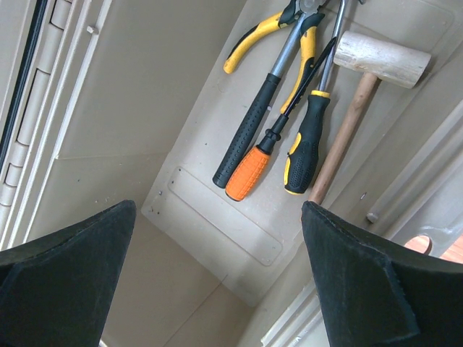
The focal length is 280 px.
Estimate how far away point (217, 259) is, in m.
0.354
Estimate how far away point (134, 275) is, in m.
0.294
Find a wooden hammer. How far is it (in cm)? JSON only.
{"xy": [393, 63], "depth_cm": 23.1}
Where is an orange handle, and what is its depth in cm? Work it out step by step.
Pixel: (248, 173)
Opposite edges: (231, 198), (262, 152)
Size in pixels = sqrt((262 - 231)^2 + (198 - 152)^2) = 55 px
True size: about 6.1 cm
Depth = focal length * true size / size in pixels = 280 * 6.1 / 55 = 31.1 cm
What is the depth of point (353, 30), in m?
0.262
